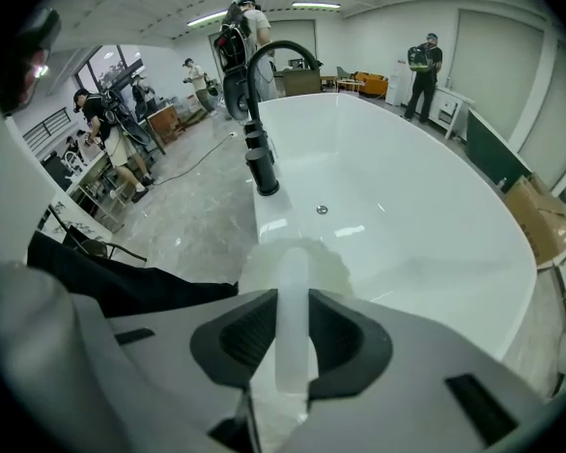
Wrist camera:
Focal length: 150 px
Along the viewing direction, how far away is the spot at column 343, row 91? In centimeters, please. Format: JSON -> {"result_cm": 252.3}
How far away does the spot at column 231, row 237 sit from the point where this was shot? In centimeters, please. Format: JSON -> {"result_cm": 94.7}
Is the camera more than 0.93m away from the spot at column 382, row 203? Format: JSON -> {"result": false}
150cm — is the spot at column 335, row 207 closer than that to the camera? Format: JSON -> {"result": true}
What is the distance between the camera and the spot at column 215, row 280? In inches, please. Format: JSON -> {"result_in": 31.5}
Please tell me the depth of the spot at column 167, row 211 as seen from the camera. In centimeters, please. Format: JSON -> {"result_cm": 122.8}
